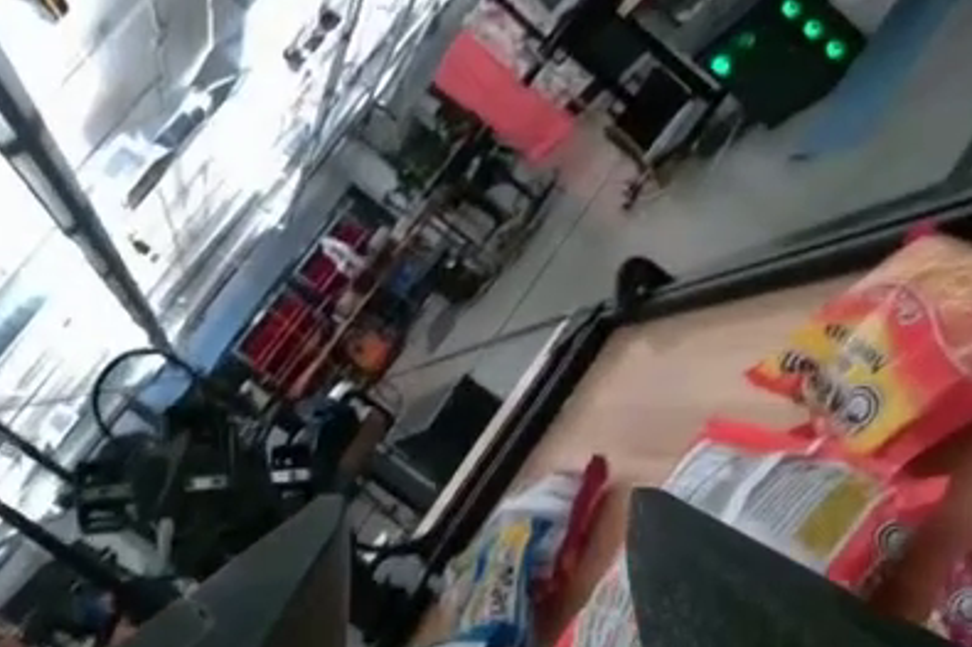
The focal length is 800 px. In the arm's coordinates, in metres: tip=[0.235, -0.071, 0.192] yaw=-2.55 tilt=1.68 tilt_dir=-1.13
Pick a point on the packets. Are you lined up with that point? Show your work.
Packets: pixel (958, 321)
Going straight down, the gripper lands: below the image
Offset right in the image ~ 0.141 m
Offset up in the image ~ 0.226 m
Image right, in the arm's axes = (cos(yaw), sin(yaw)) = (cos(-2.55), sin(-2.55)) = (-0.830, -0.558)
Image up, in the arm's axes = (-sin(yaw), cos(yaw)) = (0.558, -0.830)
Move = offset right * image right + offset up * image up = 0.141 * (-0.830, -0.558) + 0.226 * (0.558, -0.830) = (0.009, -0.266) m
New position = tip + move = (0.235, -0.071) + (0.009, -0.266) = (0.244, -0.337) m
Distance to move = sqrt(0.009**2 + (-0.266)**2) = 0.266 m
Lined up (within 0.02 m)? 0.266 >= 0.02, so no
